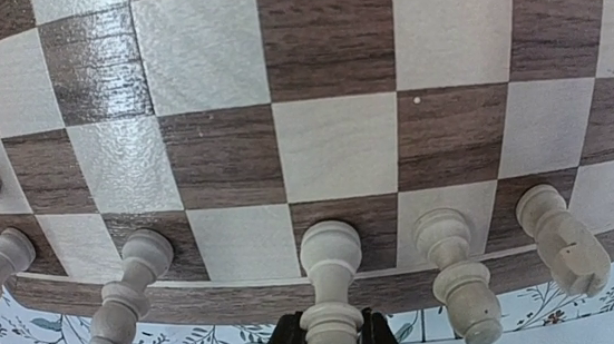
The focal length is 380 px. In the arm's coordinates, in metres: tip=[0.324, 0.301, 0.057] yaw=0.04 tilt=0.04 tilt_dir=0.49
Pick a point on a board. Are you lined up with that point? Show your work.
Board: at (325, 37)
Going straight down, the gripper lands at: (328, 269)
Gap right in the picture ≈ 0.001 m
Gap up in the picture ≈ 0.071 m
Picture right, in the arm's axes = (cos(yaw), sin(yaw)) = (cos(0.04), sin(0.04)) = (0.999, 0.040)
Picture up, in the arm's axes = (-sin(yaw), cos(yaw)) = (-0.040, 0.999)
Move = gap right × picture right + gap up × picture up = 0.001 × (0.999, 0.040) + 0.071 × (-0.040, 0.999) = (-0.002, 0.071) m
Target = tip + move = (0.324, 0.301) + (-0.002, 0.071) = (0.322, 0.372) m
Length of the move = √((-0.002)² + 0.071²) = 0.071 m
Lined up (within 0.02 m)? 0.071 ≥ 0.02, so no
